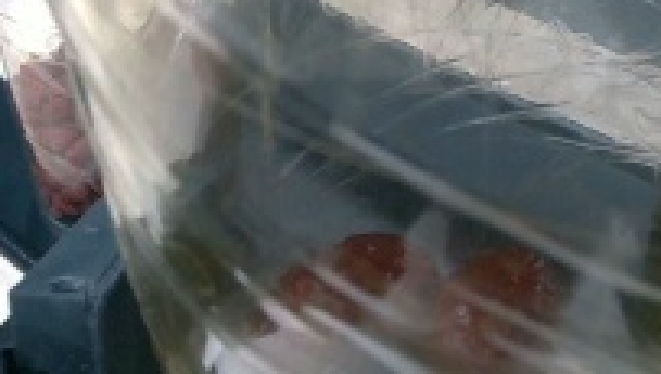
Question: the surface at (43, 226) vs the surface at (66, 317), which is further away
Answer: The surface at (43, 226)

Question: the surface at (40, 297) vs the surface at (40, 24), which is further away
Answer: The surface at (40, 24)

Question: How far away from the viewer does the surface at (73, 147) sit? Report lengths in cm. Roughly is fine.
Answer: 22 cm

